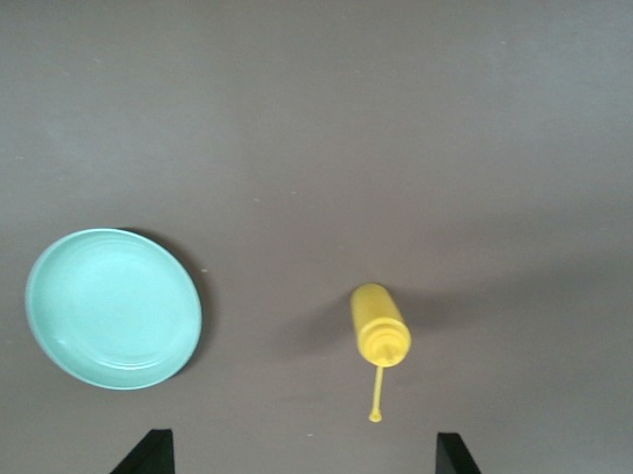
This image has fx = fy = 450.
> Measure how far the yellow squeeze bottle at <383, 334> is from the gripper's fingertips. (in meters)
Around 0.246 meters
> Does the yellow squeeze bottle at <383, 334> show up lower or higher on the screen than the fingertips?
Higher
